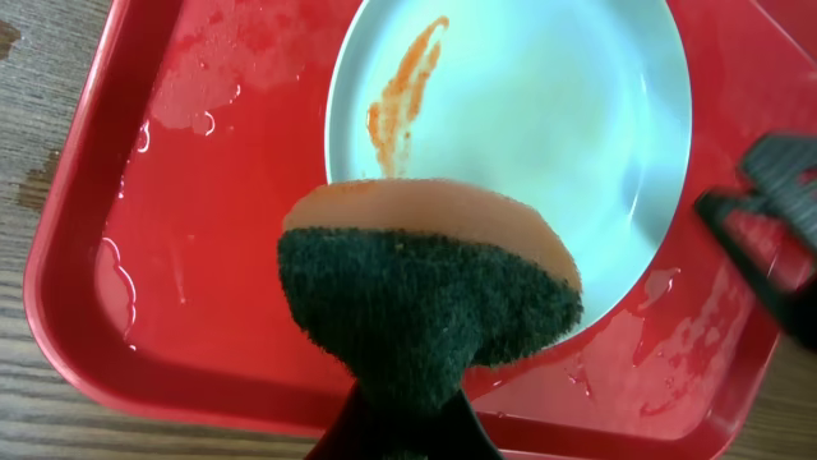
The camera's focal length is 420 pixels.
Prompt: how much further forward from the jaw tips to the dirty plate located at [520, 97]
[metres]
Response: 0.13

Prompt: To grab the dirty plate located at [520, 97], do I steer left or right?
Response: right

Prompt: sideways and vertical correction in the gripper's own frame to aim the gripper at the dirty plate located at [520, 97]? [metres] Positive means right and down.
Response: [0.05, -0.04]

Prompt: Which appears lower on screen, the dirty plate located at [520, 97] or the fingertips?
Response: the fingertips

